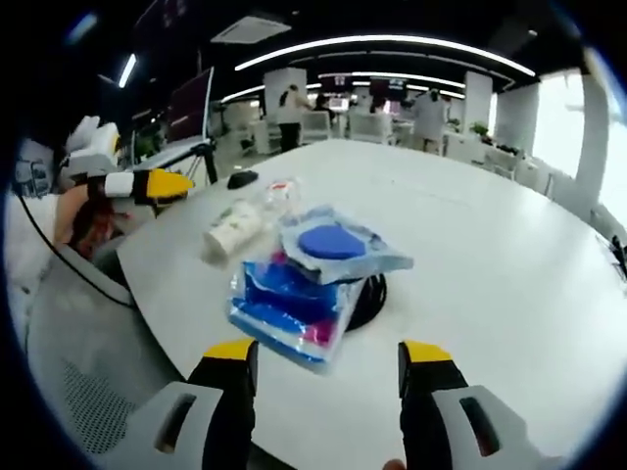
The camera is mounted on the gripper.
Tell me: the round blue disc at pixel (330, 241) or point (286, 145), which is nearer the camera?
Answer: The round blue disc at pixel (330, 241)
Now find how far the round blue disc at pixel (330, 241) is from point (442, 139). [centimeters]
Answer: 309.4 cm
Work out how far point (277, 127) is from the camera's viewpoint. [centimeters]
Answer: 335.0 cm
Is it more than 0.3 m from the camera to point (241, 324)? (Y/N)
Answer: N
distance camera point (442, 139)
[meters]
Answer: 2.357 m
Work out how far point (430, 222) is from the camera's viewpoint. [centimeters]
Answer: 36.0 cm
